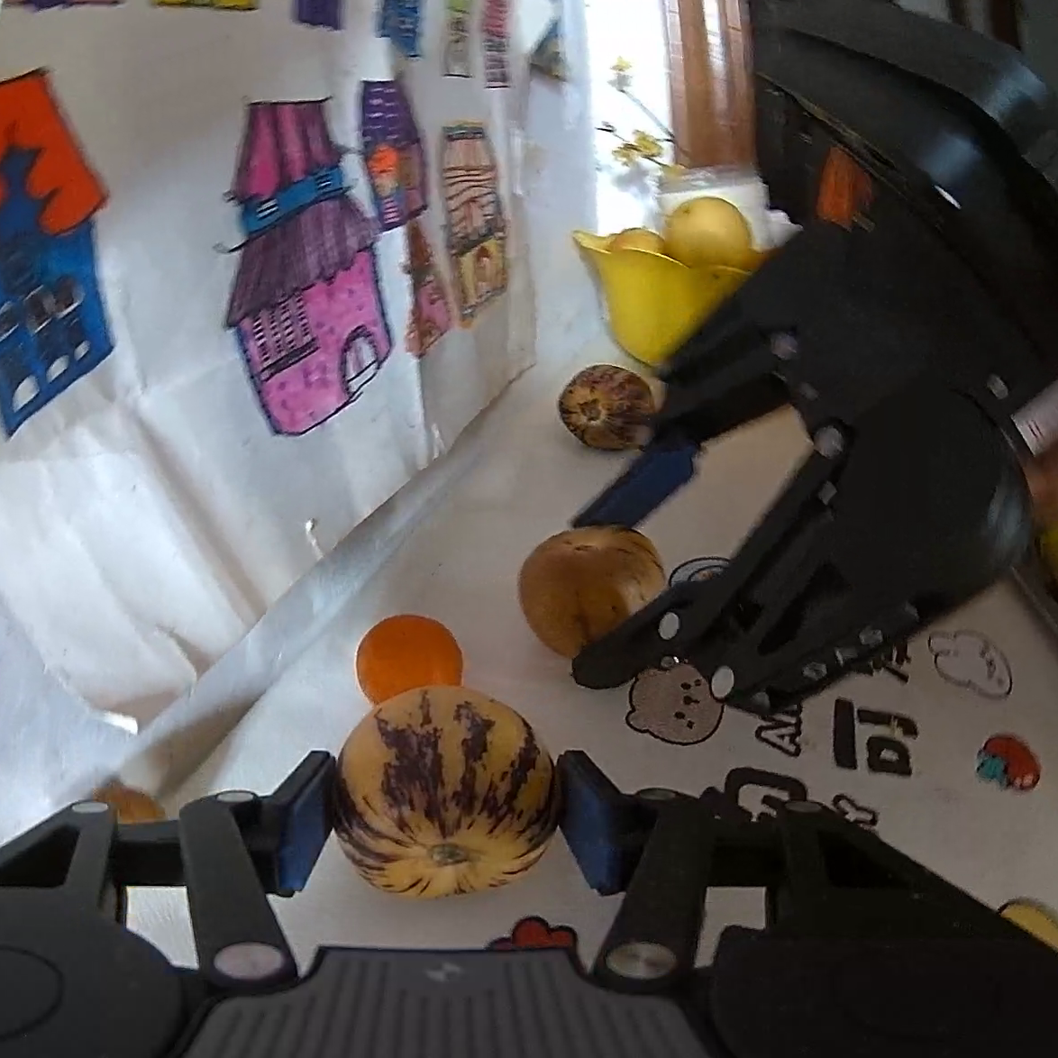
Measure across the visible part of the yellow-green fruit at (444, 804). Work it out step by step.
True span ≈ 4.5 cm
Opposite edges: (426, 687), (459, 892)
Apparent span = √((459 - 426)² + (892 - 687)²) = 208 px
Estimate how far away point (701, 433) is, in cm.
19.6
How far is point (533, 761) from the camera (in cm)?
13.4
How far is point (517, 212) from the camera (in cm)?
33.9
